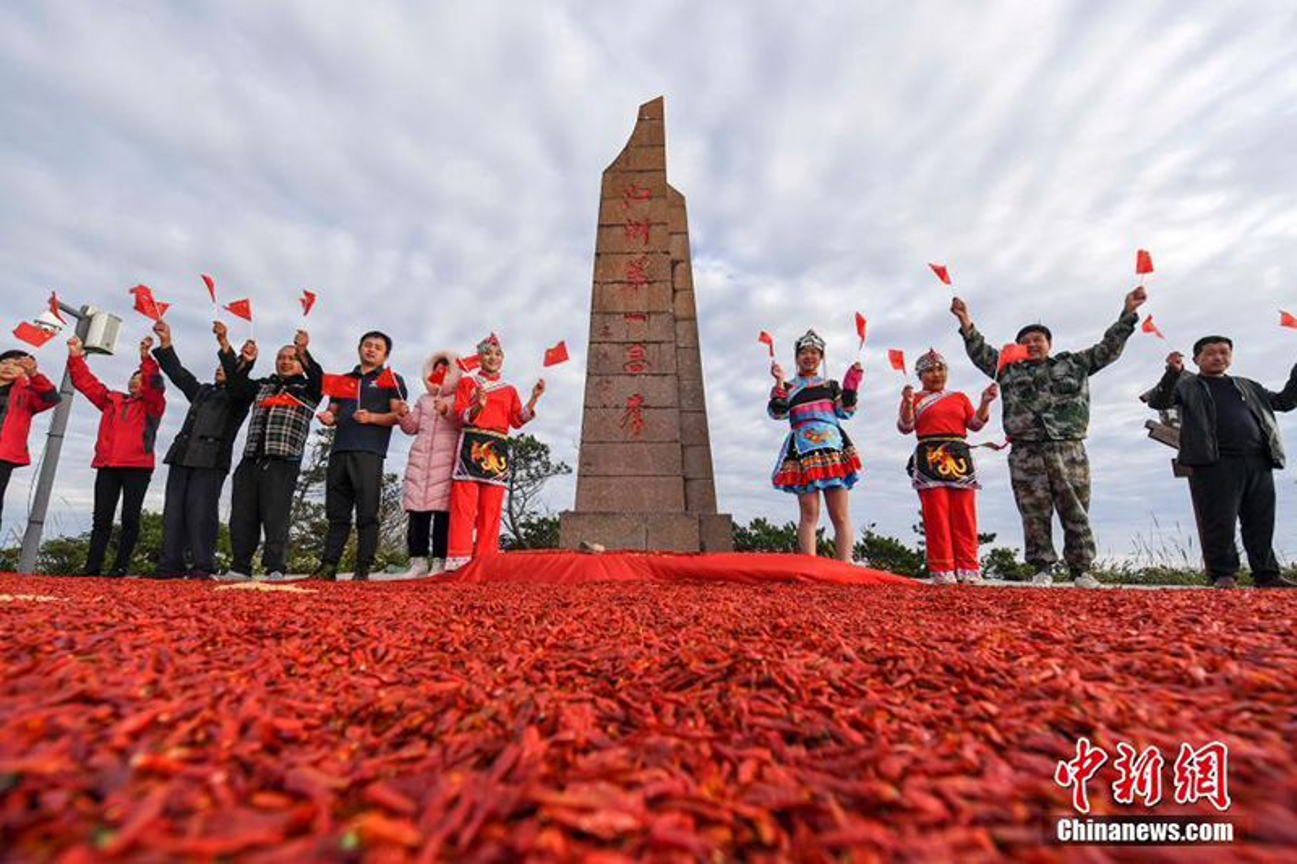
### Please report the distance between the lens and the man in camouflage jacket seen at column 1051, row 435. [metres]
4.54 metres

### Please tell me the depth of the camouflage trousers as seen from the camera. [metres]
4.56 metres

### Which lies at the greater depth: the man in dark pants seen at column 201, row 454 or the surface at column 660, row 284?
The surface at column 660, row 284

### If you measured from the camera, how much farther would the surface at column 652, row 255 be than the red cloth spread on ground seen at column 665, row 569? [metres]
2.22 metres

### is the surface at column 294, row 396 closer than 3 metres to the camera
No

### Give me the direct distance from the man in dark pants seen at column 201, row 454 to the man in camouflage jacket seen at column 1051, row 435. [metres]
5.85 metres

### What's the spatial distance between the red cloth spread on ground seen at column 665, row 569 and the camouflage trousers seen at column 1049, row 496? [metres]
2.61 metres

